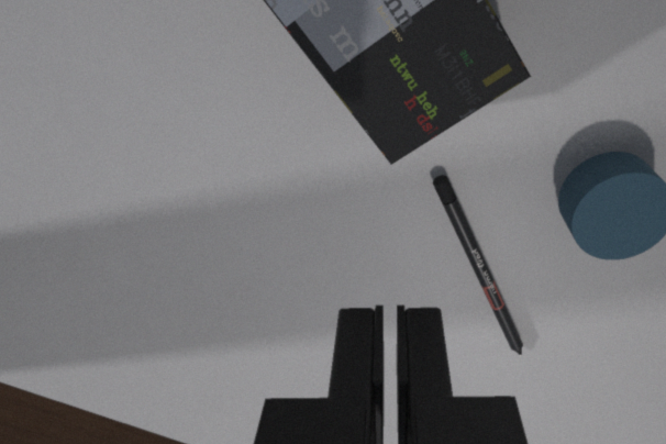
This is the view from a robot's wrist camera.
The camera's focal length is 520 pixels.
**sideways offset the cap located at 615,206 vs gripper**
Right: 9.4 cm.

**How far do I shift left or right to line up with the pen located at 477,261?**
Right: 4.2 cm.

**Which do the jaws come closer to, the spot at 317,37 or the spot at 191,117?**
The spot at 317,37.

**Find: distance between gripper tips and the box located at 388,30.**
About 9.2 cm.

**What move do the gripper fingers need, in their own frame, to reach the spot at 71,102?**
Left: 12.9 cm, up: 3.0 cm and forward: 10.7 cm.

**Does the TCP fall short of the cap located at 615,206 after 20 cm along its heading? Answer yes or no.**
No.

